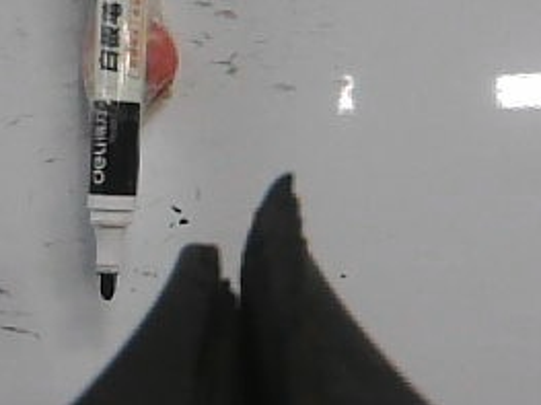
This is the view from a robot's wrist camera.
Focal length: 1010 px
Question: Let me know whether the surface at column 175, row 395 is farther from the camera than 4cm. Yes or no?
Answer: yes

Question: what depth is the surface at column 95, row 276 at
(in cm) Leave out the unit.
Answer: 32.8

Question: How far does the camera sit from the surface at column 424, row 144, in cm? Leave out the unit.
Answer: 32.3

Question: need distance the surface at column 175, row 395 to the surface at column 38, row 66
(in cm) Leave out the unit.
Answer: 25.5

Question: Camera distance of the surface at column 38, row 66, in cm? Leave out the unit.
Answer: 32.6

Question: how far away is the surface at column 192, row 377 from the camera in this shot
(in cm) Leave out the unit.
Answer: 9.2

